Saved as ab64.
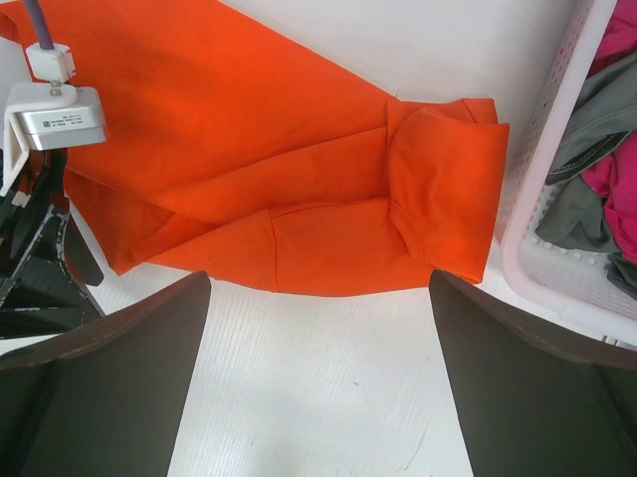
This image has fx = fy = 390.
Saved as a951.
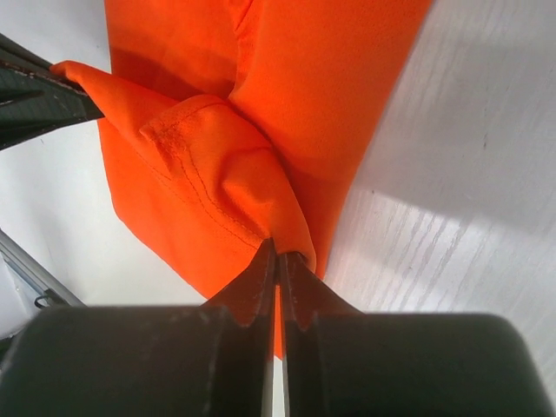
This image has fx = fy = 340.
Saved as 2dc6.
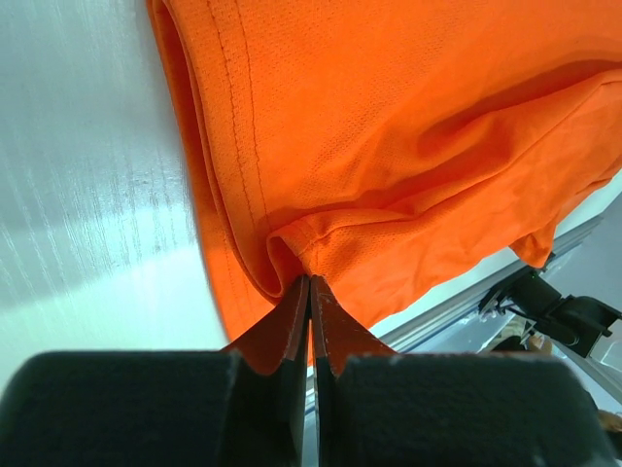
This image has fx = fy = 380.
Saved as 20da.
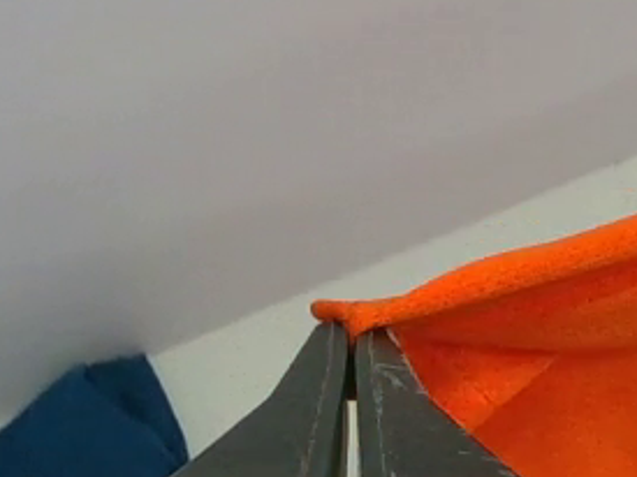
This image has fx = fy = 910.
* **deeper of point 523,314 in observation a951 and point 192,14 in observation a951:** point 192,14 in observation a951
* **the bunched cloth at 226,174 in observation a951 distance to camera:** 152 mm
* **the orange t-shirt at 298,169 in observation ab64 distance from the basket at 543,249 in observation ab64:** 248 mm
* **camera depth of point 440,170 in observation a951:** 140 mm
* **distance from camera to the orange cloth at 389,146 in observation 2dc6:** 192 mm
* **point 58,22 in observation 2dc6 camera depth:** 93 mm
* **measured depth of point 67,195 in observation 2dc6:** 121 mm
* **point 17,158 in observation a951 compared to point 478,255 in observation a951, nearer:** point 478,255 in observation a951
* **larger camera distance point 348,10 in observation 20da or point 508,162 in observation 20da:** point 508,162 in observation 20da
